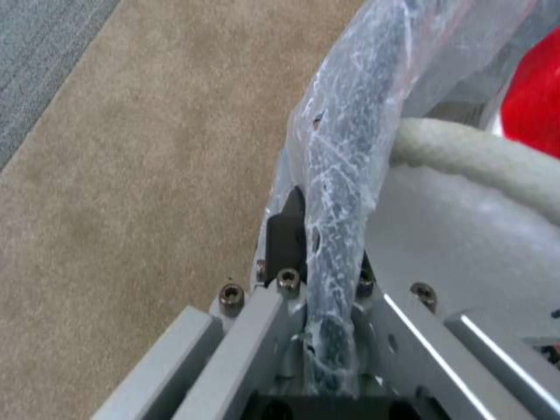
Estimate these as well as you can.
Query: What distance is the point at [25, 294] from the camera at?
Result: approximately 395 millimeters
Query: How far is the point at [37, 335] from me, looking through this camera?
Result: approximately 378 millimeters
Query: is the point at [26, 217] nearer to camera compared to the point at [241, 65]
Result: yes
Query: Looking at this photo, is the point at [147, 170] or the point at [79, 301] farther from where the picture was taken?
Result: the point at [147, 170]
Query: Can you tell how far the point at [191, 150] is from the camera?
Result: approximately 488 millimeters
Query: I'd like to know the distance between the point at [79, 301] and the point at [25, 294].
Result: approximately 75 millimeters
